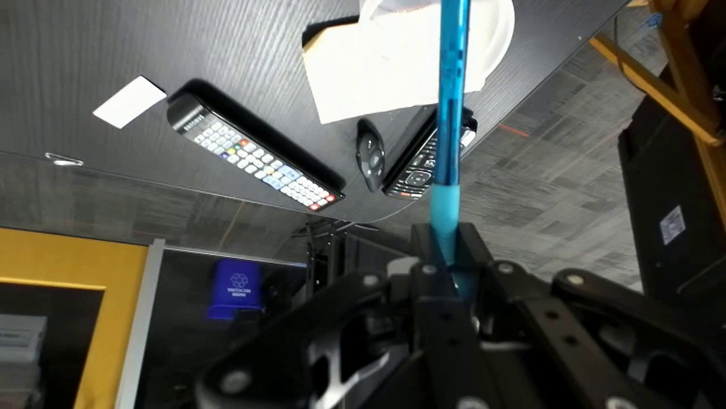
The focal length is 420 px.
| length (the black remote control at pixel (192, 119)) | 21.4 cm. |
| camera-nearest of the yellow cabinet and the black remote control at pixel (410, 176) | The black remote control. |
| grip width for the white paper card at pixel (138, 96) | 2.7 cm. |
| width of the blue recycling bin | 28.1 cm. |
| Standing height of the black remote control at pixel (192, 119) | 2.5 cm. |
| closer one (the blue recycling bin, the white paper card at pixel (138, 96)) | The white paper card. |
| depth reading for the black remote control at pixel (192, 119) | 38.6 cm. |
